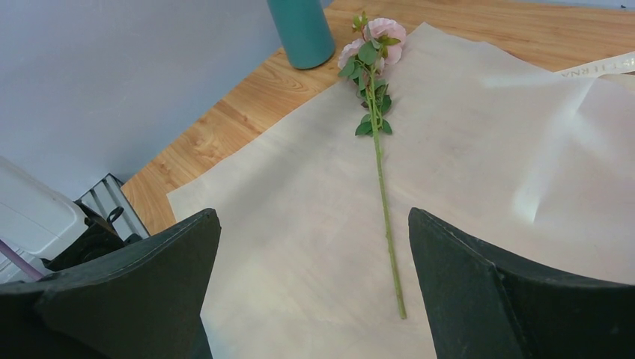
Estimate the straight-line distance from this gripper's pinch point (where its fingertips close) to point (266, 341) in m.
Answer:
0.272

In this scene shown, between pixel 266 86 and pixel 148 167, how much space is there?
283mm

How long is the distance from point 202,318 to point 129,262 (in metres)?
0.363

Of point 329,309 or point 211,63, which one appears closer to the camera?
point 329,309

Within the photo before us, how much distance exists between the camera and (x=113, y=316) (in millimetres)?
72

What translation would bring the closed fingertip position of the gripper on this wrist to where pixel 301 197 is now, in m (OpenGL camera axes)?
(-0.013, -0.010, -0.312)

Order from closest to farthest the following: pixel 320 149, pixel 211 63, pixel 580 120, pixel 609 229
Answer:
pixel 609 229 → pixel 580 120 → pixel 320 149 → pixel 211 63

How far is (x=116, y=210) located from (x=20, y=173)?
0.292m

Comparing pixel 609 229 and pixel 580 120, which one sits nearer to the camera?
pixel 609 229

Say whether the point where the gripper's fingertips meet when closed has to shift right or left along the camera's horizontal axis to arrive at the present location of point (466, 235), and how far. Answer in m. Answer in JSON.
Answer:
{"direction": "right", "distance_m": 0.057}

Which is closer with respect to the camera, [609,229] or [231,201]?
[609,229]

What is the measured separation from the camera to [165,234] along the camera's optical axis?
0.356ft

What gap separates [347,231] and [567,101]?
32.3 cm

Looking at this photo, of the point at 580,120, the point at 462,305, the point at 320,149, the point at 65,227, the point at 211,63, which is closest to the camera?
the point at 462,305

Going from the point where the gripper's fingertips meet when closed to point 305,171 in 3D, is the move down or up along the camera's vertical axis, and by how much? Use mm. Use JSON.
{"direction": "up", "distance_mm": 27}

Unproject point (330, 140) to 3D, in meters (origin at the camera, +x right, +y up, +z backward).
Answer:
(0.026, 0.059, -0.506)

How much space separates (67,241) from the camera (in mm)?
333

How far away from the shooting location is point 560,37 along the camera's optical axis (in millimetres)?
472

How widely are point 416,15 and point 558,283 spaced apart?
26.42 inches

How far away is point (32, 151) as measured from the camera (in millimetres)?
557

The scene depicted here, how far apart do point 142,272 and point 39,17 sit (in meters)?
0.616

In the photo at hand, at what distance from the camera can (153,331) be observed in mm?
90

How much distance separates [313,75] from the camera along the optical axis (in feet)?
2.034

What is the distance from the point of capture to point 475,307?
8.6cm

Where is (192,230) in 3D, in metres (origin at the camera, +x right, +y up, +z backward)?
(-0.045, -0.020, -0.118)

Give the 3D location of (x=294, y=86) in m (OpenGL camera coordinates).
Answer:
(-0.038, 0.176, -0.621)

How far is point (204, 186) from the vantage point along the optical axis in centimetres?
54.1
